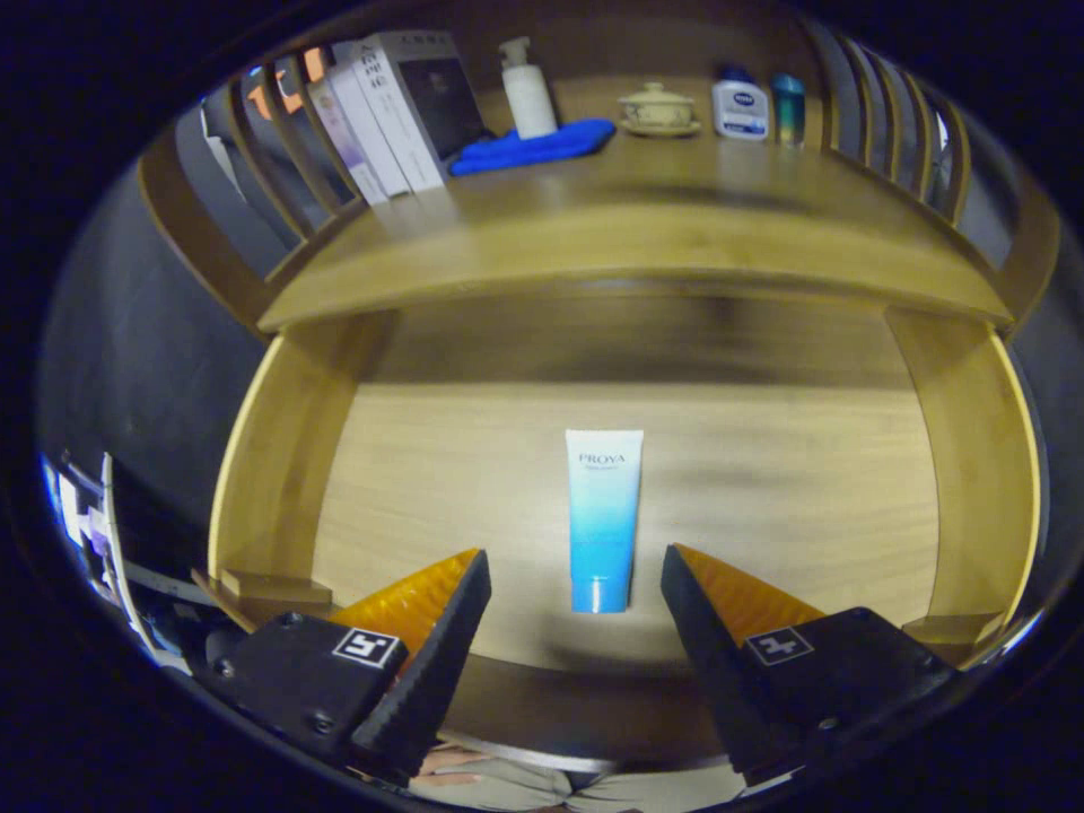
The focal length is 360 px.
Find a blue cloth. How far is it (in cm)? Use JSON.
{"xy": [532, 147], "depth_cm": 23.7}
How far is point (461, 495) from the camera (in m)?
0.22
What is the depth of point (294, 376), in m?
0.21
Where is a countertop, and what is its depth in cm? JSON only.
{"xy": [638, 242], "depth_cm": 14.7}
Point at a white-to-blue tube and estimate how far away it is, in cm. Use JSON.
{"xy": [603, 517], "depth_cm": 19.2}
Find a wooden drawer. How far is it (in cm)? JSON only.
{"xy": [279, 452], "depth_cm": 19.4}
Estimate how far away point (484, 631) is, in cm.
17.7
